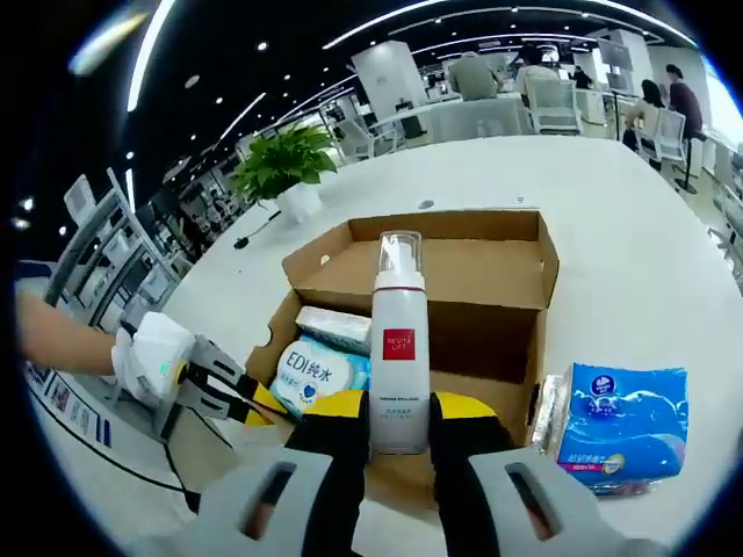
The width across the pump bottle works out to 2.6 cm.
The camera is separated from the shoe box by 21.0 cm.
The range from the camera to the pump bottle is 10.6 cm.
